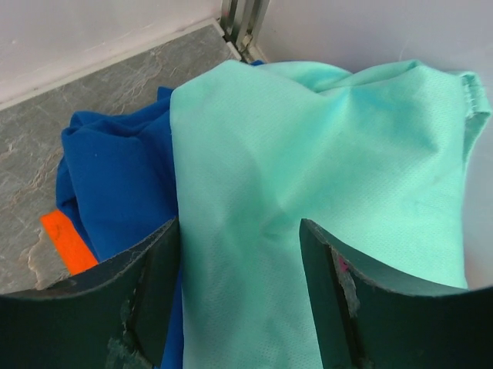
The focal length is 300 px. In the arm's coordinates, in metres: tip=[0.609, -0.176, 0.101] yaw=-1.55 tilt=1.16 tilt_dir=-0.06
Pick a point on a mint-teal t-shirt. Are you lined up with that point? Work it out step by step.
Mint-teal t-shirt: at (323, 154)
Spot straight below the gripper: (241, 227)
Offset right in the picture ≈ 0.047 m
Offset up in the picture ≈ 0.042 m
Picture right, in the arm's axes = (cos(yaw), sin(yaw)) = (cos(-1.55), sin(-1.55)) = (0.021, -1.000)
Picture up, in the arm's axes = (-sin(yaw), cos(yaw)) = (1.000, 0.021)
Move = offset right × picture right + offset up × picture up = 0.047 × (0.021, -1.000) + 0.042 × (1.000, 0.021) = (0.043, -0.046) m
New position = tip + move = (0.609, -0.176) + (0.043, -0.046) = (0.652, -0.222) m
Length of the move = √(0.043² + (-0.046)²) = 0.063 m
Lined up (within 0.02 m)? 0.063 ≥ 0.02, so no
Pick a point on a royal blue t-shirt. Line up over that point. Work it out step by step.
Royal blue t-shirt: at (108, 170)
Spot straight below the gripper: (241, 227)
Offset right in the picture ≈ -0.069 m
Offset up in the picture ≈ 0.032 m
Picture right, in the arm's axes = (cos(yaw), sin(yaw)) = (cos(-1.55), sin(-1.55)) = (0.021, -1.000)
Picture up, in the arm's axes = (-sin(yaw), cos(yaw)) = (1.000, 0.021)
Move = offset right × picture right + offset up × picture up = -0.069 × (0.021, -1.000) + 0.032 × (1.000, 0.021) = (0.031, 0.070) m
New position = tip + move = (0.609, -0.176) + (0.031, 0.070) = (0.640, -0.106) m
Length of the move = √(0.031² + 0.070²) = 0.077 m
Already lined up (within 0.02 m)? 0.077 ≥ 0.02, so no
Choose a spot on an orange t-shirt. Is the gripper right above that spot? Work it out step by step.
Orange t-shirt: at (65, 239)
Spot straight below the gripper: (241, 227)
Offset right in the picture ≈ -0.101 m
Offset up in the picture ≈ -0.001 m
Picture right, in the arm's axes = (cos(yaw), sin(yaw)) = (cos(-1.55), sin(-1.55)) = (0.021, -1.000)
Picture up, in the arm's axes = (-sin(yaw), cos(yaw)) = (1.000, 0.021)
Move = offset right × picture right + offset up × picture up = -0.101 × (0.021, -1.000) + (-0.001) × (1.000, 0.021) = (-0.003, 0.101) m
New position = tip + move = (0.609, -0.176) + (-0.003, 0.101) = (0.606, -0.075) m
Length of the move = √((-0.003)² + 0.101²) = 0.101 m
Lined up (within 0.02 m)? 0.101 ≥ 0.02, so no
